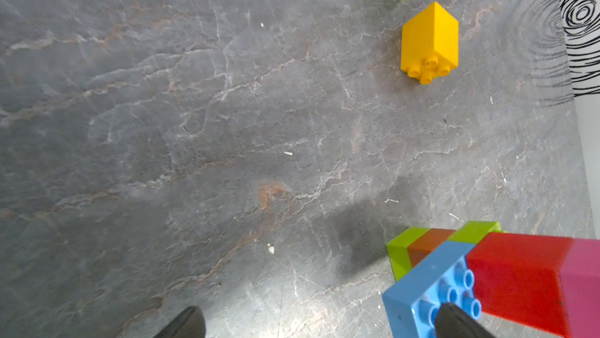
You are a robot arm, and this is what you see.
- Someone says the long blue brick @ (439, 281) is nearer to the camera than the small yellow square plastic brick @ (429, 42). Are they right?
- yes
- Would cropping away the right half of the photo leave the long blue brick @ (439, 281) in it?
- no
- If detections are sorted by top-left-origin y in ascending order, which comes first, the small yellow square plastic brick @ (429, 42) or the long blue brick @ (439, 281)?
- the small yellow square plastic brick
